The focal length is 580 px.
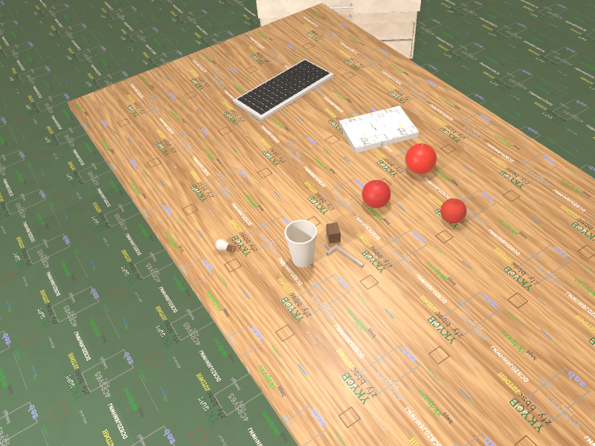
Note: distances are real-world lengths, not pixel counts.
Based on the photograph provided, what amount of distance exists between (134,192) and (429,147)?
30.45 inches

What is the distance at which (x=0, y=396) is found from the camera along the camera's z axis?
189.3 cm

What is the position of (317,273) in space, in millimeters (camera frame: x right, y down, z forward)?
(45, 115, 1311)

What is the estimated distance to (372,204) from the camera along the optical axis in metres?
1.403

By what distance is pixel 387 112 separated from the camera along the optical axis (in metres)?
1.659

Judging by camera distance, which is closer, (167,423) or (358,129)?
(358,129)

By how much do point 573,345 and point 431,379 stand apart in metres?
0.297

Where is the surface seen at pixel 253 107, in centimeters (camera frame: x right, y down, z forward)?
(-12.9, -34.2, 171.6)

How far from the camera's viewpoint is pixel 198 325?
2.028 metres

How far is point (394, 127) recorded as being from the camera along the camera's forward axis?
161.2 centimetres

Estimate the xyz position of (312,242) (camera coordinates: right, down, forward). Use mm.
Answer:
(32, 43, 1262)

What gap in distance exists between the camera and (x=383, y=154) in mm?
1566

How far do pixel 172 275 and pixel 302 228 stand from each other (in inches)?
40.02

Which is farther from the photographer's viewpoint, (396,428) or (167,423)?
(167,423)

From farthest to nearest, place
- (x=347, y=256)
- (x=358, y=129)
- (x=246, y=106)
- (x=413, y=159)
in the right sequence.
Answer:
1. (x=246, y=106)
2. (x=358, y=129)
3. (x=413, y=159)
4. (x=347, y=256)

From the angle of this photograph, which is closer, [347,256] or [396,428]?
[396,428]

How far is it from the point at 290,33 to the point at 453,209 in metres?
0.997

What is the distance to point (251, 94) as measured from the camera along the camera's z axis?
5.779 feet

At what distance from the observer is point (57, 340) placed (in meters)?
2.023

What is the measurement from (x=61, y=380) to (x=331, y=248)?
112.9cm

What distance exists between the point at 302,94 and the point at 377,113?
0.249 meters

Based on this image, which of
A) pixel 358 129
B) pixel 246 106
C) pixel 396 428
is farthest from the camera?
pixel 246 106

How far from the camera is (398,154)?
1562 mm
